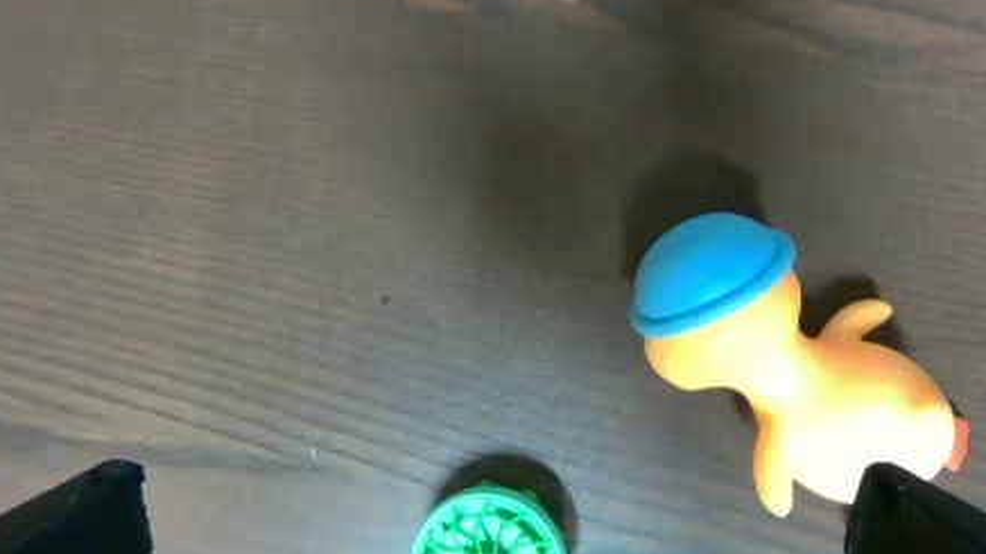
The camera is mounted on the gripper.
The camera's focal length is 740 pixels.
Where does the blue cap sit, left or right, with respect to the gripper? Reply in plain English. For the blue cap, it's right.
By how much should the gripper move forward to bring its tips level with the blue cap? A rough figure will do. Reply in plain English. I'd say 5 inches.
